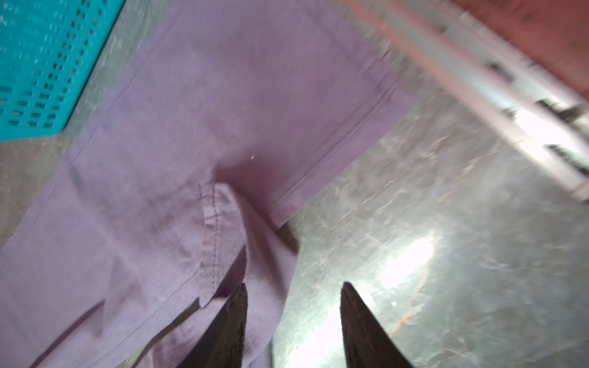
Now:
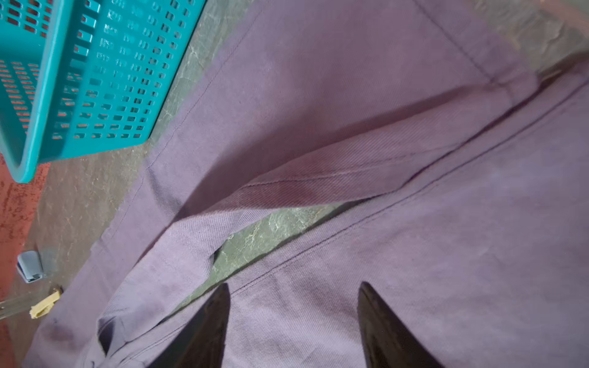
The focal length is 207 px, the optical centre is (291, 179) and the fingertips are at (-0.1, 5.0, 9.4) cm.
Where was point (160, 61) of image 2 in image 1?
[76, 47]
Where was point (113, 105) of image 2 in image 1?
[16, 89]
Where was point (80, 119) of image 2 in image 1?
out of view
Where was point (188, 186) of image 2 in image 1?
[117, 178]
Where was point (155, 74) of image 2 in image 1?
[70, 61]
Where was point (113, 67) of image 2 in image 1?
[16, 48]
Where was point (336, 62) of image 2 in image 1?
[253, 56]
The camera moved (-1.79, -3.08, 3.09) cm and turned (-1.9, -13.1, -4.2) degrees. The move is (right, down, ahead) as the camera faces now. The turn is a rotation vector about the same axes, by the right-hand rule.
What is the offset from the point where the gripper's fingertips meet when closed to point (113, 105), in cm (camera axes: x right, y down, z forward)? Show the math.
In image 1: (16, 89)
Lens distortion: small
With the camera's turn undone = (16, 89) rotated by (1.9, 13.1, 4.2) degrees = (121, 87)
Shift in y = 87 - 105 = -18 px
Pixels from centre = 87 - 179 = -92 px
Depth = (focal length · move down - pixels from centre · move ahead) / shift = (207 · (-3.08) - (-92) · 3.09) / (-18) = (-637.56 - (-284.28)) / (-18) = -353.28 / (-18) = 19.6 cm
Right of the camera ≈ -16.8 cm
Down from the camera ≈ -6.6 cm
From the fingertips = (right, down, depth) - fingertips = (-16.8, -6.6, 19.6) - (-0.1, 5.0, 9.4) = (-16.7, -11.6, 10.2) cm
Between the fingers? no
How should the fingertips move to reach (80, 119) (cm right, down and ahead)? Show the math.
In image 1: out of view, so can't triangulate
Estimated depth ≈ 18.4 cm
Right of the camera ≈ -18.8 cm
Down from the camera ≈ -5.0 cm
From the fingertips = (right, down, depth) - fingertips = (-18.8, -5.0, 18.4) - (-0.1, 5.0, 9.4) = (-18.7, -10.0, 9.0) cm
Between the fingers? no
